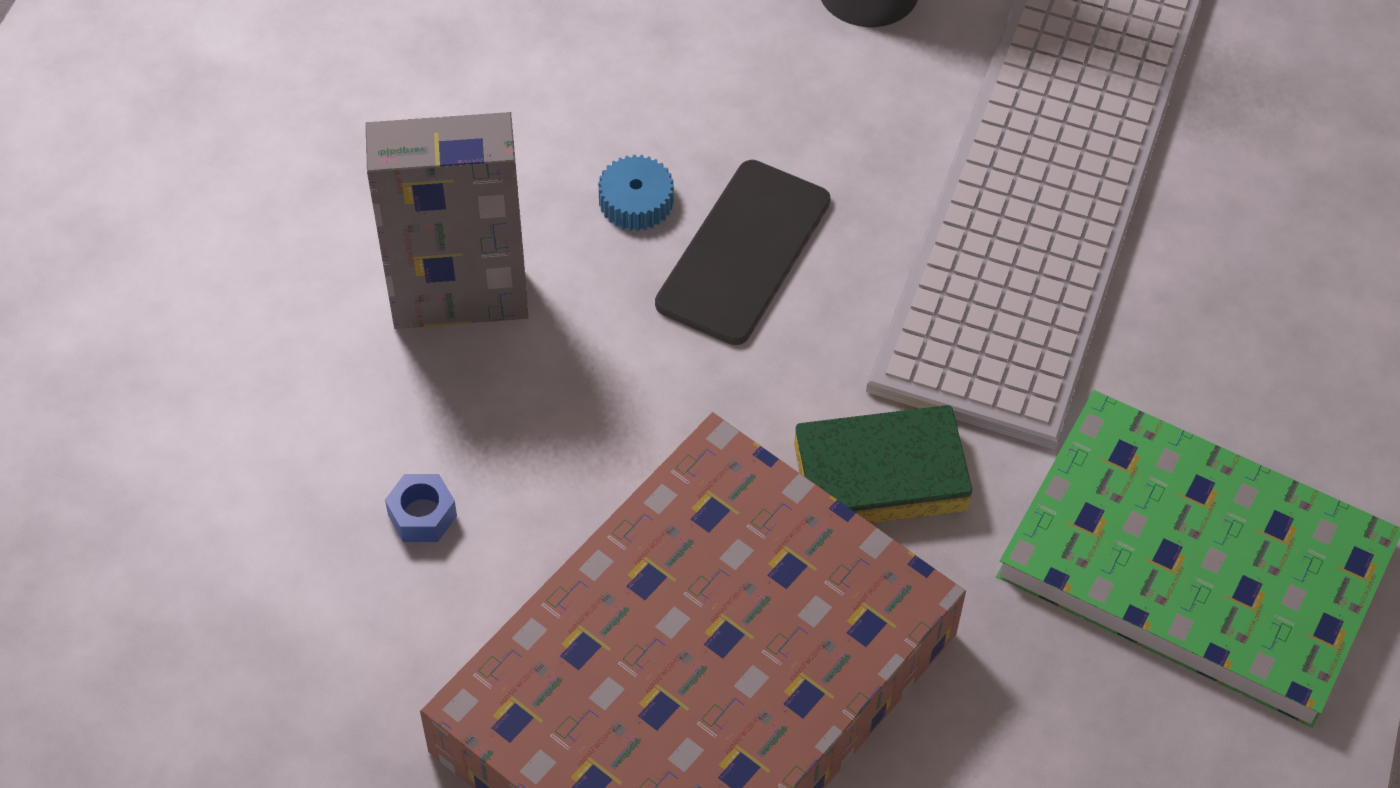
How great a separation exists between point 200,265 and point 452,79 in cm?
23.3

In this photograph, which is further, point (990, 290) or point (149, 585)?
point (990, 290)

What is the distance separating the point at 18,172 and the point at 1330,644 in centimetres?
94.3

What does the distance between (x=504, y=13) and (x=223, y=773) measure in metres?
0.62

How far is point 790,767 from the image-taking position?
1.37 meters

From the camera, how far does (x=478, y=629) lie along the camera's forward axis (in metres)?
1.48

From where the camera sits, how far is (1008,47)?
1.72m

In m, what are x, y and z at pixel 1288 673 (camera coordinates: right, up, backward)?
(0.358, -0.170, -1.446)

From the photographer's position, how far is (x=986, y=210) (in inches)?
64.55

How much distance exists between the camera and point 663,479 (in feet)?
4.83

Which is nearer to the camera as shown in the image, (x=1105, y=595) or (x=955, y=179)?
(x=1105, y=595)

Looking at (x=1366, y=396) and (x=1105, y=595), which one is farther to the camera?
(x=1366, y=396)

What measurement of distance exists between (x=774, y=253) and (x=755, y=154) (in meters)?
0.09

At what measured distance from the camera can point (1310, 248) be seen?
1646 millimetres

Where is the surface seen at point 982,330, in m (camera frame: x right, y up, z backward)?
(0.189, 0.042, -1.589)

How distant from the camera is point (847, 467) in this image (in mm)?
1517

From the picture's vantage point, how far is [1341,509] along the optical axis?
1.51 meters
